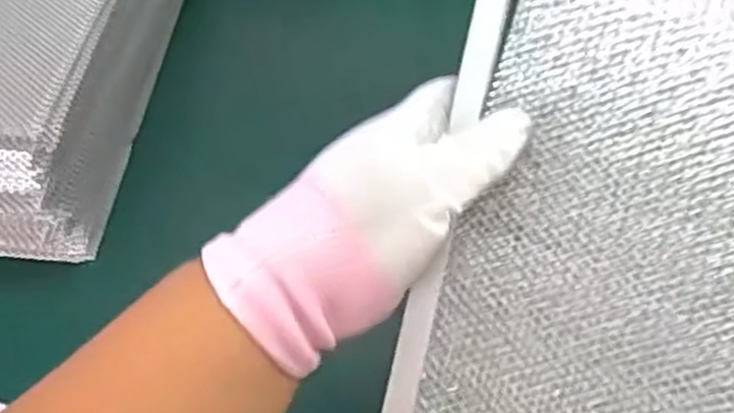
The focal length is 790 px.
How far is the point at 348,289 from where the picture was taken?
27.9cm

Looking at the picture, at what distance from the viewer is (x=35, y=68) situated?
1.508ft

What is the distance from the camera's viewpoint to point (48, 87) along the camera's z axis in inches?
17.57

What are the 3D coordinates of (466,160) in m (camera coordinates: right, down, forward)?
(0.036, -0.017, 0.291)

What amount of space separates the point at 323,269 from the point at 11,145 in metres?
0.23

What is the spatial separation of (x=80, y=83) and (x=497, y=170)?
28.2 cm

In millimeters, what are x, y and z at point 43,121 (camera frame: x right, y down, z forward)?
(-182, -48, 429)

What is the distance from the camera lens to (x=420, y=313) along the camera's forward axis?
31.4 cm

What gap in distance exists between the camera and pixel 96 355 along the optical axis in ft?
0.95

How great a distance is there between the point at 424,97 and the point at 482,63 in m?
0.03

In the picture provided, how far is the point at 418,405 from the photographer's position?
1.021ft

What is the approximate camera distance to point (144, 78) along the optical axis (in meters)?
0.58

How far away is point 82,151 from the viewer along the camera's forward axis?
0.47 meters

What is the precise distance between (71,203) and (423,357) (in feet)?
0.84

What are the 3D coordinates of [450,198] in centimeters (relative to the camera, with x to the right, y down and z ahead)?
(2.9, -0.3, 28.5)

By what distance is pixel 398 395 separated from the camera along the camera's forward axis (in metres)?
0.31
